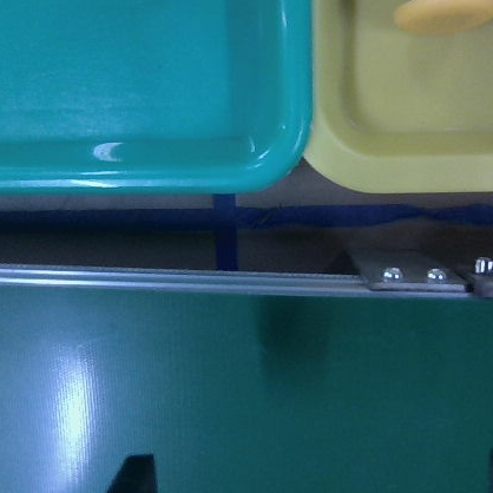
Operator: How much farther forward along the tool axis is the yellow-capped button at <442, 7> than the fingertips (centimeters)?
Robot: That'd be 5.5 cm.
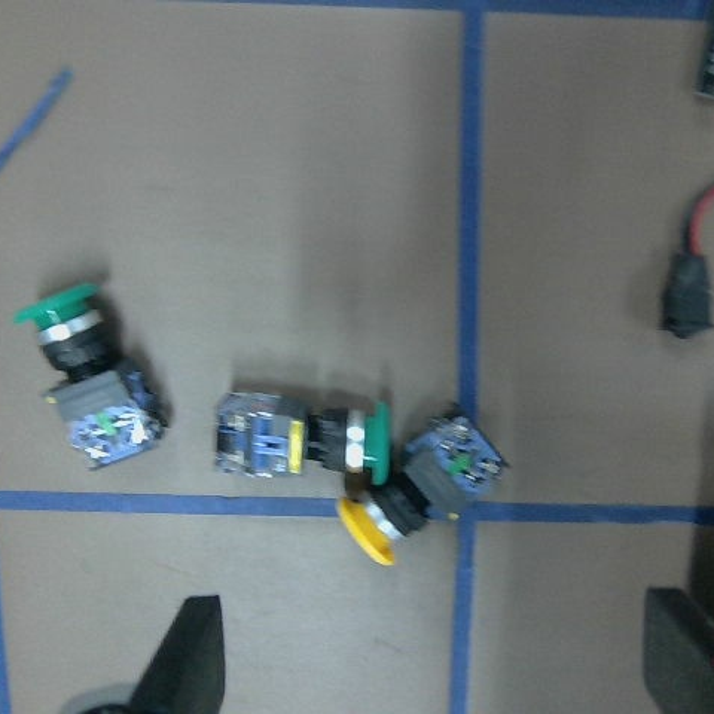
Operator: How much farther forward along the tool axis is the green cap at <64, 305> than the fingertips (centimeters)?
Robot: That'd be 14.3 cm.
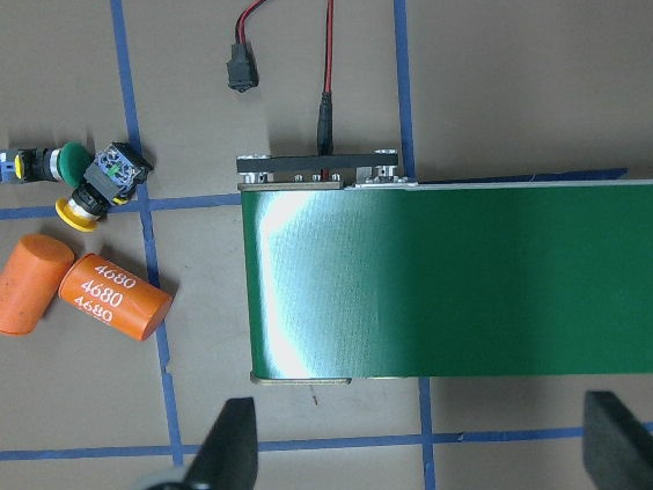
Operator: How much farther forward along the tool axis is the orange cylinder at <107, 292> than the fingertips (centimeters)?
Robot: That'd be 29.2 cm.
